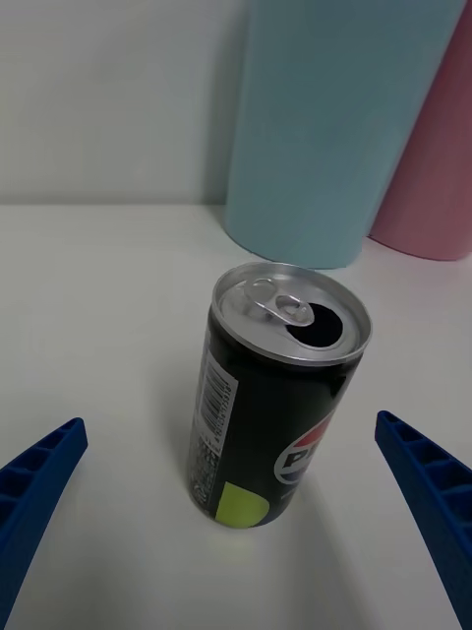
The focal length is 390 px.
how much further back is the blue bin at (333,119) compared to the can at (281,395)
I need it in inches. Number only.
6.8
Checking: how far is the surface at (101,207) from my camera right now? I need it in inches. Number only.
15.8
Work out how far the table at (88,295) is from the camera's viewpoint. I need it in inches. Number only.
11.2
delta depth the surface at (315,1) vs the surface at (287,341)? I need it in inches. Number only.
5.3
What is the distance between the camera and the surface at (208,210)? I need it in inches. Number only.
17.2
